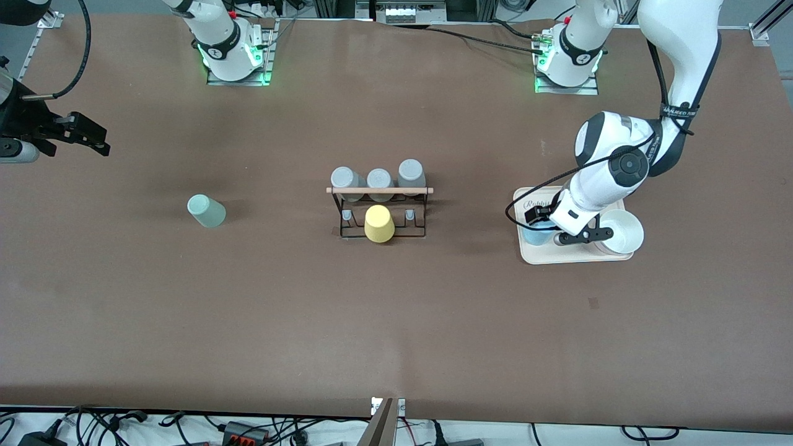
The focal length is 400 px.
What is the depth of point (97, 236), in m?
1.11
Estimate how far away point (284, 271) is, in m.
1.08
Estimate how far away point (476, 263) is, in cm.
108.2
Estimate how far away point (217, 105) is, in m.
1.25
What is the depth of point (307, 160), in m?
1.19
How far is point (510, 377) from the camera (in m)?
0.99
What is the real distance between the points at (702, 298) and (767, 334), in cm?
17.1
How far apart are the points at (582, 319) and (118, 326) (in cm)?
118.4
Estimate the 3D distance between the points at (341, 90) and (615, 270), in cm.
94.5
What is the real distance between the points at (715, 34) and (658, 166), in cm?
22.1
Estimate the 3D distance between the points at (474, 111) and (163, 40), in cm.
103.6
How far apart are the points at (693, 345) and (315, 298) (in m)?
0.96
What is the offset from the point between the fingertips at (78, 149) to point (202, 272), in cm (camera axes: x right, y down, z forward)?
3.8, 26.1, 36.8
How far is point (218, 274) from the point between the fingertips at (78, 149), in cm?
46.0
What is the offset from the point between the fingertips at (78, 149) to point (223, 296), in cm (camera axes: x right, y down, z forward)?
10.4, 31.9, 34.5
